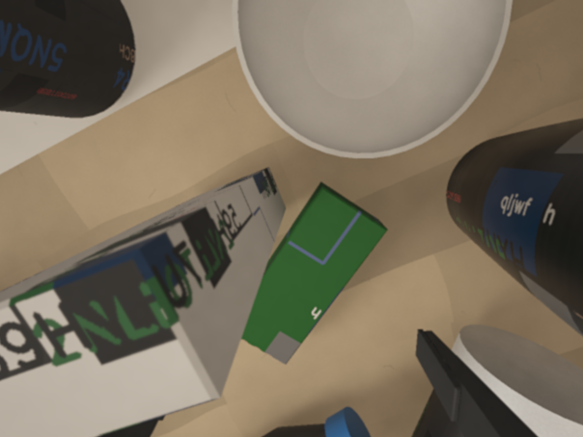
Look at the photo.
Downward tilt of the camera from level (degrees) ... 76°
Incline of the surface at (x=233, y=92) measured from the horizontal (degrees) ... 0°
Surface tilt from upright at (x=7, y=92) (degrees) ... 0°
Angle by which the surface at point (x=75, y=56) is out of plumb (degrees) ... 0°
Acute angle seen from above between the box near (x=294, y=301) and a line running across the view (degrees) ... 57°
